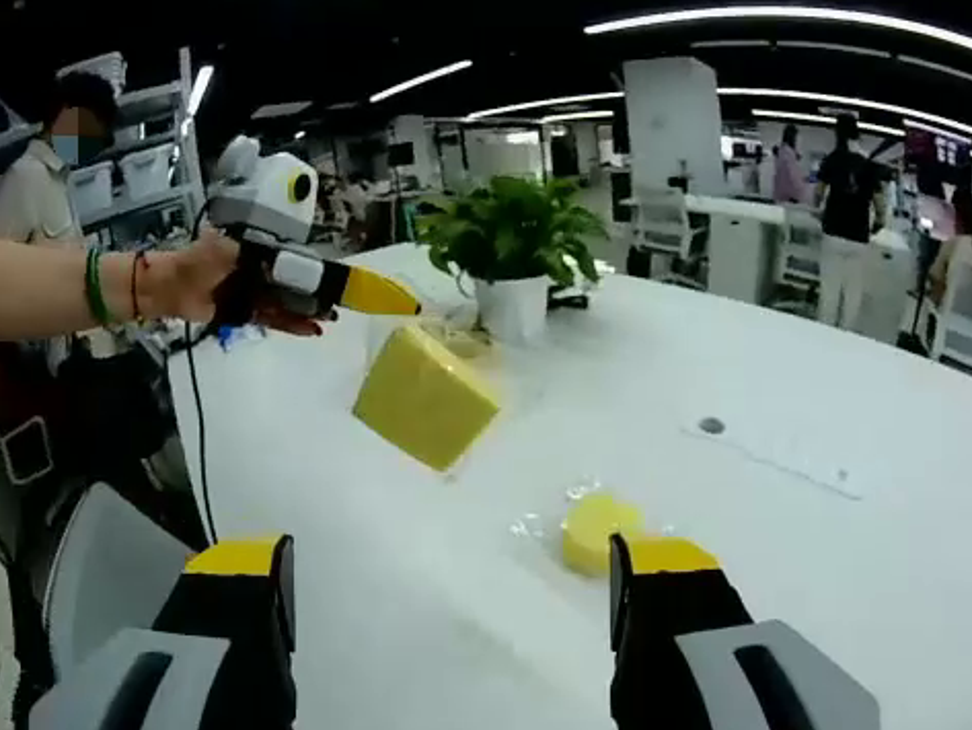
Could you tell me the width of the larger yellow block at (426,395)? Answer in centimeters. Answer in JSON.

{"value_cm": 8.5}

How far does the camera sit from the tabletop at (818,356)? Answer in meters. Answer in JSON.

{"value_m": 0.640}

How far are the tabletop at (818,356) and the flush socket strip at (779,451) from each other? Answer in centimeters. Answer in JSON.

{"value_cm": 37.9}

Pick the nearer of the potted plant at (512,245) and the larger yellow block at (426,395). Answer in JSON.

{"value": "larger yellow block"}

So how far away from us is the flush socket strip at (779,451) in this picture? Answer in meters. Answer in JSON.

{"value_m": 0.445}

